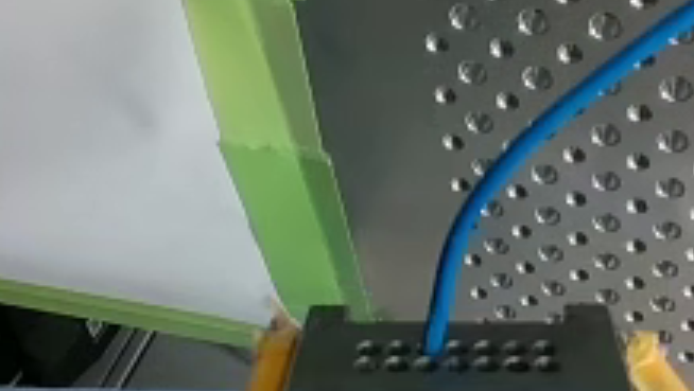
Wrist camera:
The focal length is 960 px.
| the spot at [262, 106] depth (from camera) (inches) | 13.2 |
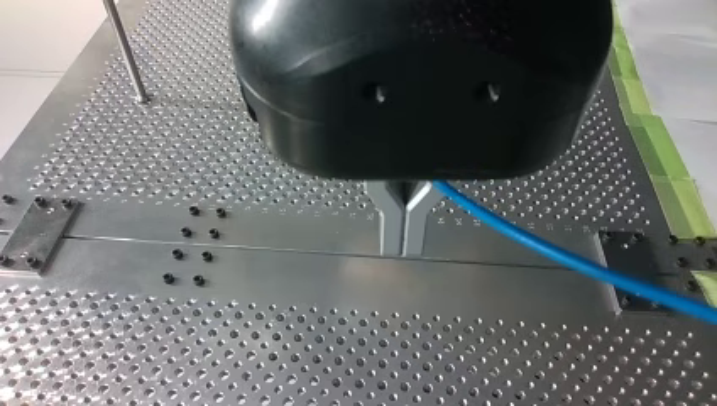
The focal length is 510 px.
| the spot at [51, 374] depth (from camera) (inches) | 17.9 |
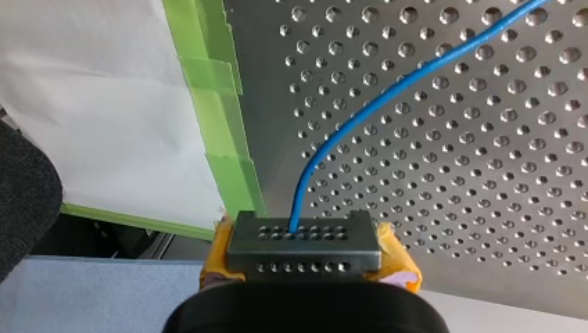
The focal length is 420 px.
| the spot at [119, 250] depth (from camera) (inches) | 37.3 |
